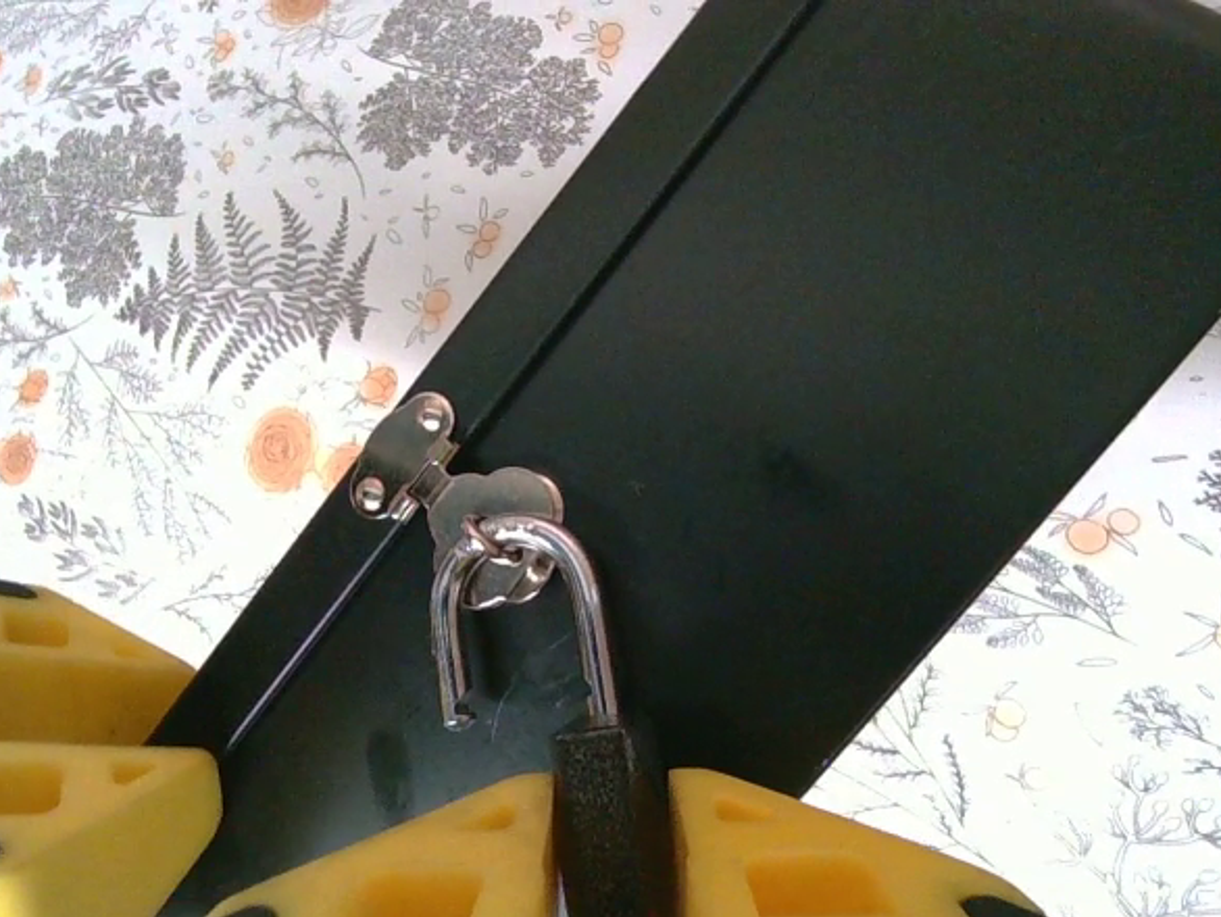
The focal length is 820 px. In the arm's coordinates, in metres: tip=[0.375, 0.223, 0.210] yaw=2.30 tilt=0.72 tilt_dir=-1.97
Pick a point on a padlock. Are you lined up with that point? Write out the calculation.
Padlock: pixel (603, 776)
Going straight down, the gripper lands at: (614, 809)
Offset right in the picture ≈ 0.003 m
Offset up in the picture ≈ 0.006 m
Picture right, in the arm's axes = (cos(yaw), sin(yaw)) = (cos(2.30), sin(2.30)) = (-0.666, 0.746)
Picture up, in the arm's axes = (-sin(yaw), cos(yaw)) = (-0.746, -0.666)
Move = offset right * picture right + offset up * picture up = 0.003 * (-0.666, 0.746) + 0.006 * (-0.746, -0.666) = (-0.006, -0.002) m
Goal = tip + move = (0.375, 0.223) + (-0.006, -0.002) = (0.369, 0.221) m
Length of the move = sqrt((-0.006)^2 + (-0.002)^2) = 0.006 m
Lined up (within 0.02 m)? 0.006 < 0.02, so yes
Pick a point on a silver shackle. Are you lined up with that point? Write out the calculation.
Silver shackle: pixel (590, 620)
Going straight down, the gripper lands at: (614, 809)
Offset right in the picture ≈ -0.003 m
Offset up in the picture ≈ 0.022 m
Picture right, in the arm's axes = (cos(yaw), sin(yaw)) = (cos(2.30), sin(2.30)) = (-0.666, 0.746)
Picture up, in the arm's axes = (-sin(yaw), cos(yaw)) = (-0.746, -0.666)
Move = offset right * picture right + offset up * picture up = -0.003 * (-0.666, 0.746) + 0.022 * (-0.746, -0.666) = (-0.014, -0.017) m
Goal = tip + move = (0.375, 0.223) + (-0.014, -0.017) = (0.361, 0.206) m
Length of the move = sqrt((-0.014)^2 + (-0.017)^2) = 0.022 m
Lined up (within 0.02 m)? 0.022 >= 0.02, so no
